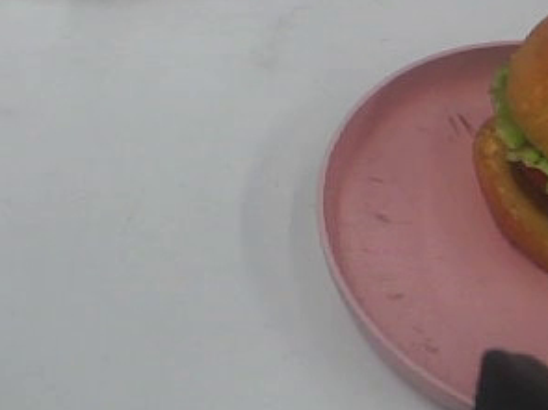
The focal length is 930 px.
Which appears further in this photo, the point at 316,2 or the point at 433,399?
the point at 316,2

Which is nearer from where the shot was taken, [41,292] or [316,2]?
[41,292]

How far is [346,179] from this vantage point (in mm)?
442

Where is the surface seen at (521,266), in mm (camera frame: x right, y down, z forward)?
(109, 27, 422)

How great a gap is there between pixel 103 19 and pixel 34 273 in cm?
16.9

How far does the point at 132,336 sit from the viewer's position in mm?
397

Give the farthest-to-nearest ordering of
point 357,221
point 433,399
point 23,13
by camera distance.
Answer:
point 23,13, point 357,221, point 433,399

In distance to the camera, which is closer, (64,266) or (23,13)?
(64,266)

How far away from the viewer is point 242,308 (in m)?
0.408

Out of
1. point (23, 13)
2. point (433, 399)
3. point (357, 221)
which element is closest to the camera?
point (433, 399)

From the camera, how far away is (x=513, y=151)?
15.37 inches

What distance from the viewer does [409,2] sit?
20.91 inches

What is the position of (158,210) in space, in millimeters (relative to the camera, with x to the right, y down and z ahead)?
(-55, 3, 438)

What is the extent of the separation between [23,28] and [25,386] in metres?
0.218

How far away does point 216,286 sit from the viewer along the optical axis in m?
0.415

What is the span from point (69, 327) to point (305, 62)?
19.6 cm

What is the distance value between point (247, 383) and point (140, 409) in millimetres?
46

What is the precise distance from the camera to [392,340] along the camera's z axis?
0.396m

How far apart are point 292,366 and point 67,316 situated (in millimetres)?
100

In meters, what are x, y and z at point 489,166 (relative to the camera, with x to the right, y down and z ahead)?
(0.095, -0.018, 0.422)

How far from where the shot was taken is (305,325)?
1.328 ft

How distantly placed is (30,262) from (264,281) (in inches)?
4.21

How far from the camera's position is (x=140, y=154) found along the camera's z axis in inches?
18.03
